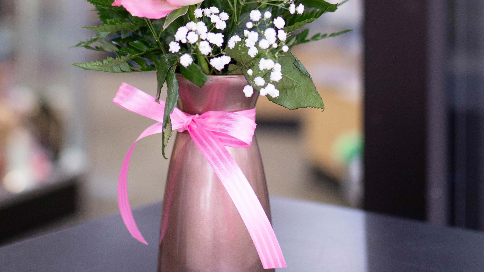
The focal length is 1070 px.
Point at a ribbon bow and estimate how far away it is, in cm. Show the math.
Position in the image: (214, 154)
Edges: (123, 83), (285, 264)
Apparent size = √((285 − 123)² + (264 − 83)²) = 243 px
Physical size ≈ 21.0 cm
Depth = focal length × physical size ÷ apparent size = 1070 × 21.0 ÷ 243 = 92.5 cm
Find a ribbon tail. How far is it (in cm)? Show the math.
Position in the image: (241, 197)
Edges: (198, 124), (281, 267)
Apparent size = √((281 − 198)² + (267 − 124)²) = 165 px
Physical size ≈ 14.2 cm
Depth = focal length × physical size ÷ apparent size = 1070 × 14.2 ÷ 165 = 92.1 cm
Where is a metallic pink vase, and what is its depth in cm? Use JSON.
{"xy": [209, 207], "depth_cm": 92.3}
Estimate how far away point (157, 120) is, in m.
0.964
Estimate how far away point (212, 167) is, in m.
0.921
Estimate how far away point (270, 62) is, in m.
0.872
